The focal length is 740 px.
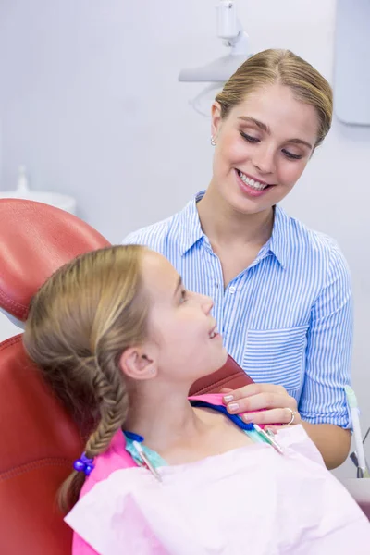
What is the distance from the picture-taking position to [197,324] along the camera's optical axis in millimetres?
1044

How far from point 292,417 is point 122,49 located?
160 centimetres

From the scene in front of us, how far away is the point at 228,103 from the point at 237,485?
750 millimetres

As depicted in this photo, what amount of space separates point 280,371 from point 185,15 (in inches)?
51.5

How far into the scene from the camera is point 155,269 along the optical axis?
3.44ft

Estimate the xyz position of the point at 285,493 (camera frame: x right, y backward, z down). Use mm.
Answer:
(139, -1027, 299)

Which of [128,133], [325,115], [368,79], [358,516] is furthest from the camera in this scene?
[128,133]

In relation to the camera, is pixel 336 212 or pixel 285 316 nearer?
pixel 285 316

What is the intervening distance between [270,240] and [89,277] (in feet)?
1.76

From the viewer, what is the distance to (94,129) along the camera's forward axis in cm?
253

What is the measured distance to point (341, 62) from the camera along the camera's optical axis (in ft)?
6.87

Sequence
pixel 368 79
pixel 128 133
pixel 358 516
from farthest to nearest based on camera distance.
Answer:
pixel 128 133 → pixel 368 79 → pixel 358 516

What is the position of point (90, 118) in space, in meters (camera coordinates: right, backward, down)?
(-0.32, -2.53, -0.54)

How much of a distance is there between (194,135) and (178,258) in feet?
3.20

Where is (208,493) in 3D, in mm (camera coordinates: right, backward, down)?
(32, -991, 288)

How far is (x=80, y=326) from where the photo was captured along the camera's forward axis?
0.99 m

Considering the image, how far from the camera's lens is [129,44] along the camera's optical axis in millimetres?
2395

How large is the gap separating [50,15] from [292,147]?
144 cm

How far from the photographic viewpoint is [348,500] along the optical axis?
1.06 m

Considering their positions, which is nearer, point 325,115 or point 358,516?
point 358,516

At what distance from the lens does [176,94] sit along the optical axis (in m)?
2.37

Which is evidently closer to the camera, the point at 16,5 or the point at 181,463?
the point at 181,463

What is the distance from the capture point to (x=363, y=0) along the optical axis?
6.68 feet
